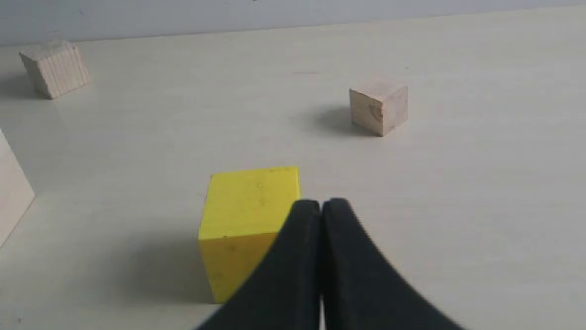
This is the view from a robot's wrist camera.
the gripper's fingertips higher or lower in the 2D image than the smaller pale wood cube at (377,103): lower
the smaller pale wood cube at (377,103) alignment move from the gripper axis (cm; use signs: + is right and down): (5.9, 8.2)
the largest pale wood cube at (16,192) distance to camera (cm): 40.4
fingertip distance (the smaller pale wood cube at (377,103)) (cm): 32.5
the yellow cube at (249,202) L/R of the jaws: left
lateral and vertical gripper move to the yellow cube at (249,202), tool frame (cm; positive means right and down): (-4.1, 9.6)
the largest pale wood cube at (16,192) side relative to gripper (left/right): left
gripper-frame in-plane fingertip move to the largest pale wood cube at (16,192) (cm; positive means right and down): (-24.3, 13.8)
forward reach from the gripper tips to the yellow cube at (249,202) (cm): 16.8
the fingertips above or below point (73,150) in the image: below
